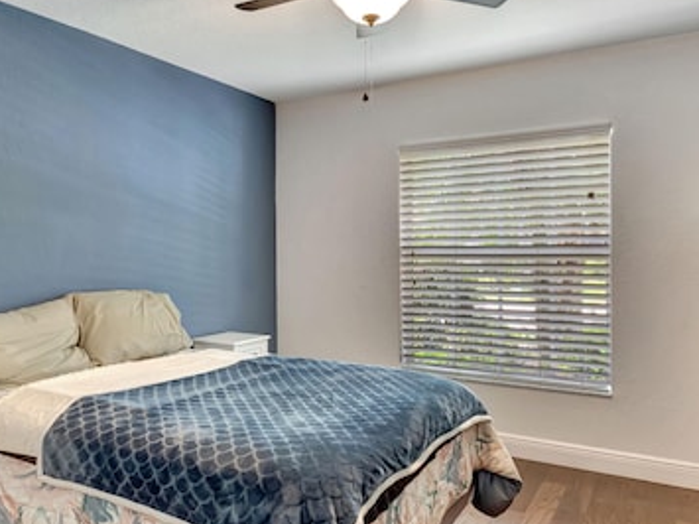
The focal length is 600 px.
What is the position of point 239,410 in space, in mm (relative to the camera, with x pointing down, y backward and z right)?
(534, -2105, -396)

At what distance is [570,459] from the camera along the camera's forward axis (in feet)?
11.9

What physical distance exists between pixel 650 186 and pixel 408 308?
1.66 metres

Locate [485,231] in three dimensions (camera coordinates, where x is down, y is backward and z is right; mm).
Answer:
(-190, -3901, 873)

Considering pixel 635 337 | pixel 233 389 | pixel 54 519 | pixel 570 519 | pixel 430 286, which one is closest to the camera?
pixel 54 519

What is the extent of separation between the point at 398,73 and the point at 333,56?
0.56m

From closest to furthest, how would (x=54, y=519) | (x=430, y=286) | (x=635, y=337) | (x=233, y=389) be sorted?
(x=54, y=519) < (x=233, y=389) < (x=635, y=337) < (x=430, y=286)

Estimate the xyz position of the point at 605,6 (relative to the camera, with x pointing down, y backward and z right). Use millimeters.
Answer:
(-1212, -2962, 1220)

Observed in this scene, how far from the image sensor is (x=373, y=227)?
4.32 metres

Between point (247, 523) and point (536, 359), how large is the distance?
2.63m

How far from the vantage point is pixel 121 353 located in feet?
9.85

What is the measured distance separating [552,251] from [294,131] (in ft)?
7.03

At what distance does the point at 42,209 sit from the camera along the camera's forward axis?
304 cm

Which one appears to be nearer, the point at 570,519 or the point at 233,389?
the point at 233,389

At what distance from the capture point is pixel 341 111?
4449 millimetres

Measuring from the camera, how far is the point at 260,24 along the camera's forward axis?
3.12 meters

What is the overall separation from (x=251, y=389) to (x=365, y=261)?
2.05 m

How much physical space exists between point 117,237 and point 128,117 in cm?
70

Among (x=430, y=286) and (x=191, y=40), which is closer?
(x=191, y=40)

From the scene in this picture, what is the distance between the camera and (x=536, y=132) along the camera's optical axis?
3690 mm

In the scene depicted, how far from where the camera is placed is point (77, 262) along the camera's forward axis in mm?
3207

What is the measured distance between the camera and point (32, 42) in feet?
9.81

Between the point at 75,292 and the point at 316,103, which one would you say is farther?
the point at 316,103
